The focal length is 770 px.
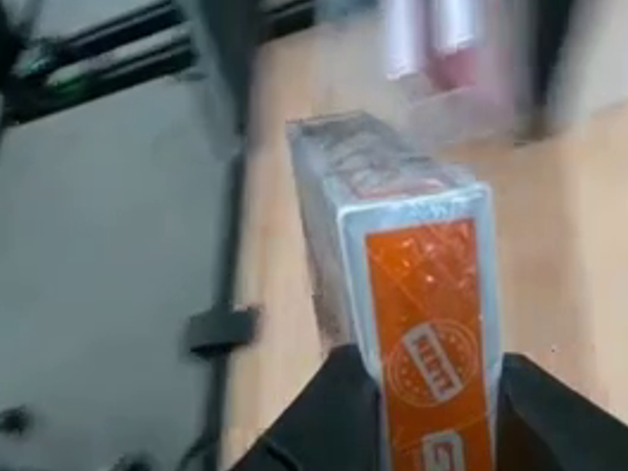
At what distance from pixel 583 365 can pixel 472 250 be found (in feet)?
1.148

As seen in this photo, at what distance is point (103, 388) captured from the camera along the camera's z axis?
1.766m

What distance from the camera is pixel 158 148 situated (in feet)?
6.753

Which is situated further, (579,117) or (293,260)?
(293,260)

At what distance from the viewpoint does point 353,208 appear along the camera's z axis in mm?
89

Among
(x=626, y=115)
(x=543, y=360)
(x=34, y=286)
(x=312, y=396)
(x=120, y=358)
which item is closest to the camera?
(x=312, y=396)

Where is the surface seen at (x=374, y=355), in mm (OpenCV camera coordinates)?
(7, 14, 92)

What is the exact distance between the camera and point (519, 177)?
48.1cm

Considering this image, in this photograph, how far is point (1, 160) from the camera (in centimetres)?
239.6

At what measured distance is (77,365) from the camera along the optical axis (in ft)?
6.052

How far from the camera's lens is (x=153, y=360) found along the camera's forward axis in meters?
1.734

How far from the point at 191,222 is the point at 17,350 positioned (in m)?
0.556

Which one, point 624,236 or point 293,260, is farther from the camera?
point 293,260

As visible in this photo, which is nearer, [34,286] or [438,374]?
[438,374]

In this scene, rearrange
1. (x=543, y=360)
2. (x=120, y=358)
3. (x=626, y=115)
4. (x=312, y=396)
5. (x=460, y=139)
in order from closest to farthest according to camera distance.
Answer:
(x=312, y=396) < (x=543, y=360) < (x=626, y=115) < (x=460, y=139) < (x=120, y=358)

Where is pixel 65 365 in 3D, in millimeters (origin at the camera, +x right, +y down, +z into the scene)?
(-585, 309, 1863)

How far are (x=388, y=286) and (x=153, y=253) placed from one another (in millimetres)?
1841

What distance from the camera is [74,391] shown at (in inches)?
71.05

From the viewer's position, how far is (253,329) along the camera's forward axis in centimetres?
52.8

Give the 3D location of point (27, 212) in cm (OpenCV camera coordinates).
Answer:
(-79.5, -6.1, 221.0)

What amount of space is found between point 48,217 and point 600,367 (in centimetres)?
196.0

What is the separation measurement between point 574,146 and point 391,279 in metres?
0.416
